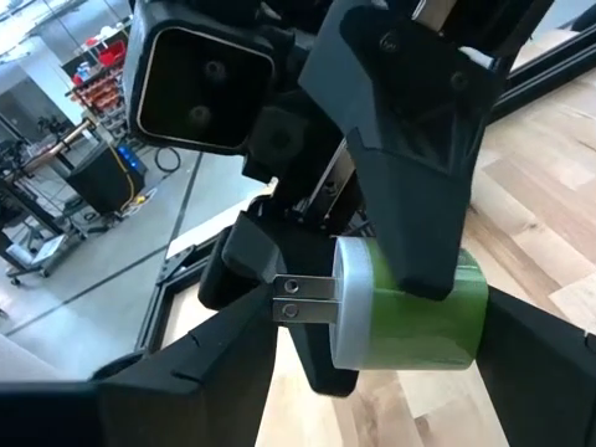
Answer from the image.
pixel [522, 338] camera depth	7 cm
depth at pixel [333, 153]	16 cm
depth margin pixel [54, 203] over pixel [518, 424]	426 cm
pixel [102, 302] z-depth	298 cm
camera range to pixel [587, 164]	36 cm
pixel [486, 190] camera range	41 cm
